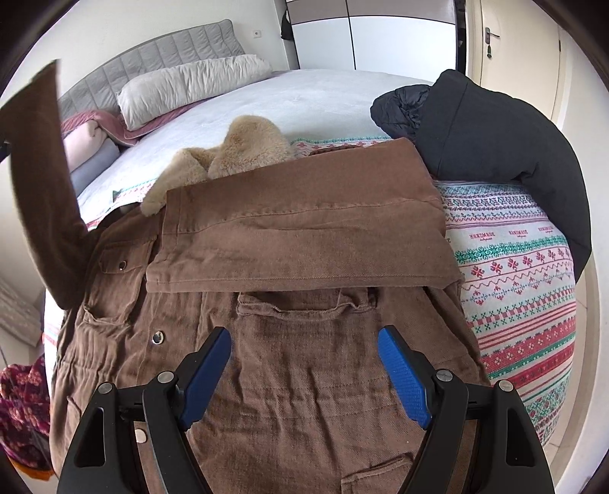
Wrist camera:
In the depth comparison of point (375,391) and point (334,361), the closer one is point (375,391).
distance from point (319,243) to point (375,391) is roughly 0.130 m
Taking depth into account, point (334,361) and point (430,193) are 0.214 m apart.
